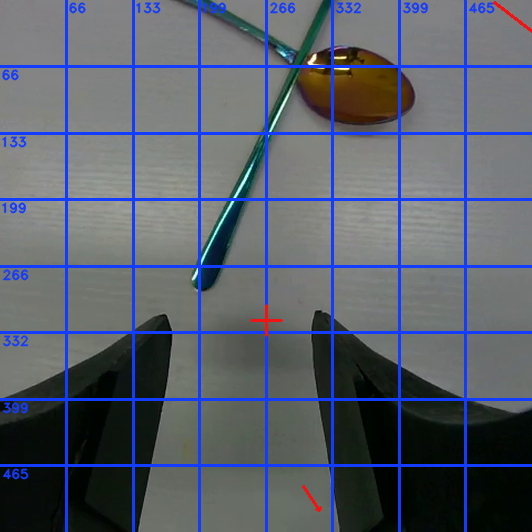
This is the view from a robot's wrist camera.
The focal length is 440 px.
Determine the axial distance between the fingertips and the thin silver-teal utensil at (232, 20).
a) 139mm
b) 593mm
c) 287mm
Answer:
a)
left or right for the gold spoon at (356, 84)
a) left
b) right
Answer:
b)
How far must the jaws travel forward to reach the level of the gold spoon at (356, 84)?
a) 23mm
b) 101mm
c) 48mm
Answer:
b)
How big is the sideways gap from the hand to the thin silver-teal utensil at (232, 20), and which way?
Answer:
5mm left
